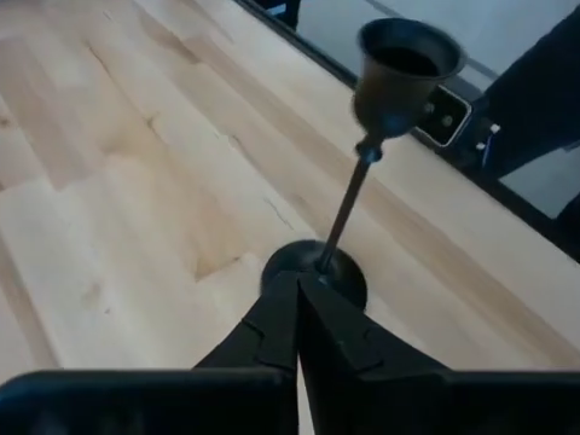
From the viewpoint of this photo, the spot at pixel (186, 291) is 10 inches away.
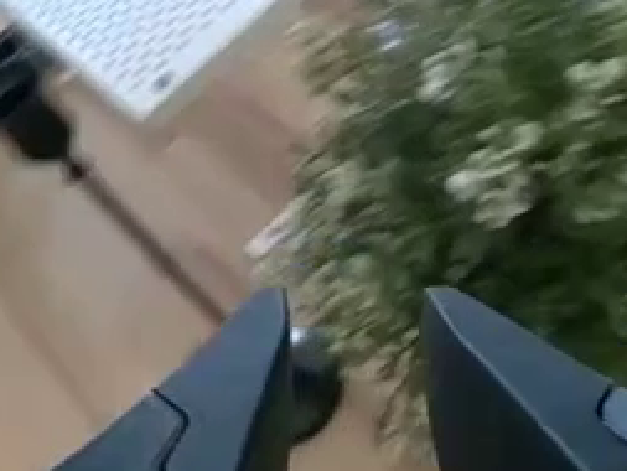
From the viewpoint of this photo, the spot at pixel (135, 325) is 20 inches away.
